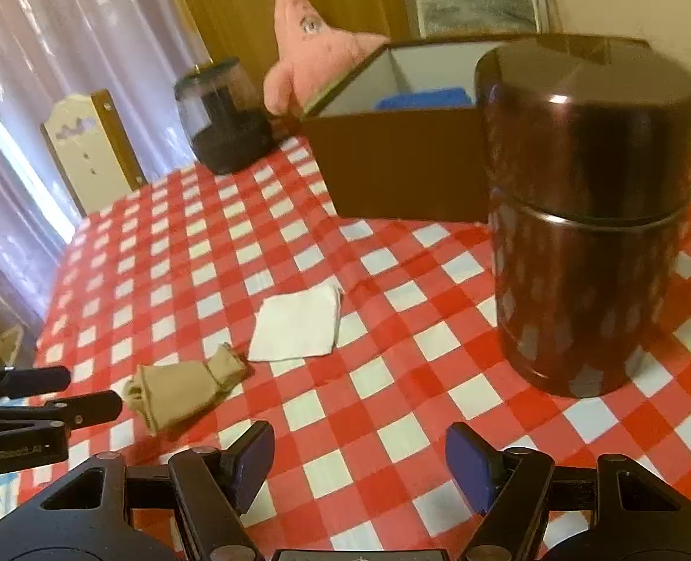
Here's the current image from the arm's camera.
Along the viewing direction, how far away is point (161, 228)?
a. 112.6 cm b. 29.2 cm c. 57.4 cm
c
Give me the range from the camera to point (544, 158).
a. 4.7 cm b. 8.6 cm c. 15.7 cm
c
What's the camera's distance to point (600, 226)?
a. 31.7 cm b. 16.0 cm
b
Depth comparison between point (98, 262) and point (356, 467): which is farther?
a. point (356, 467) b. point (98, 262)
b
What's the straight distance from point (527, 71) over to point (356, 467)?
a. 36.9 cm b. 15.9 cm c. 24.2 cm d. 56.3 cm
c
